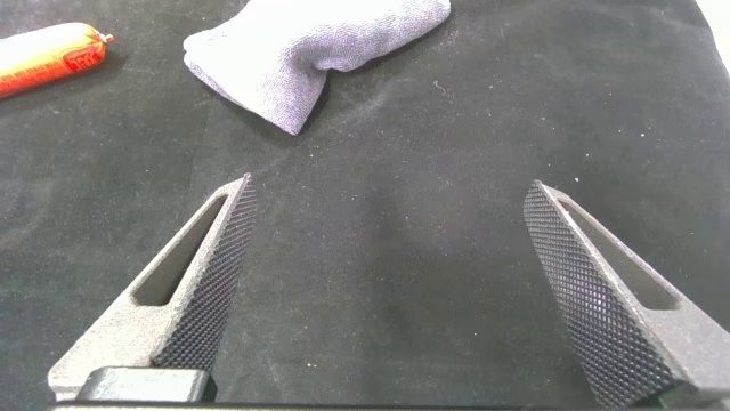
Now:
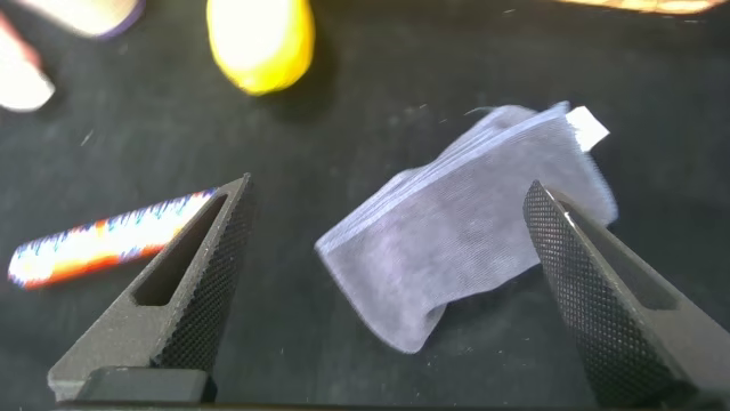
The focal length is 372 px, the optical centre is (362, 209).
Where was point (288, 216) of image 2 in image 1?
[156, 53]
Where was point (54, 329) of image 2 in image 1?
out of view
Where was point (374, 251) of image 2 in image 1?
[234, 31]
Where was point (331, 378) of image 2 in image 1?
[202, 186]
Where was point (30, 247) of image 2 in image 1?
out of view
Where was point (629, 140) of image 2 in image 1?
out of view
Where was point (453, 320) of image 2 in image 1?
[327, 109]
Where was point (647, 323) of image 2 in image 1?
on the gripper
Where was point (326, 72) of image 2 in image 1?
out of view
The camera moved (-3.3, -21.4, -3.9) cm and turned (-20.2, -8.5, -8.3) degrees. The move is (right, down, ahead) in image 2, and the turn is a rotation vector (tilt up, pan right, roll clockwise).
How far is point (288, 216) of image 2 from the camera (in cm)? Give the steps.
Same point in image 1: (156, 53)
Lens distortion: small
Corrected for the turn = (156, 53) rotated by (20.2, 8.5, 8.3) degrees = (219, -149)
Disparity in y = -149 - 216 = -365 px
Pixels from centre = -149 - 209 = -358 px
Depth = (focal length * move down - pixels from centre * move ahead) / disparity = (372 * (-21.4) - (-358) * (-3.9)) / (-365) = (-7960.8 - 1396.2) / (-365) = -9357 / (-365) = 25.6 cm
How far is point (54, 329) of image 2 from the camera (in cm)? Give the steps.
Same point in image 1: out of view, so can't triangulate
Depth: about 27.0 cm
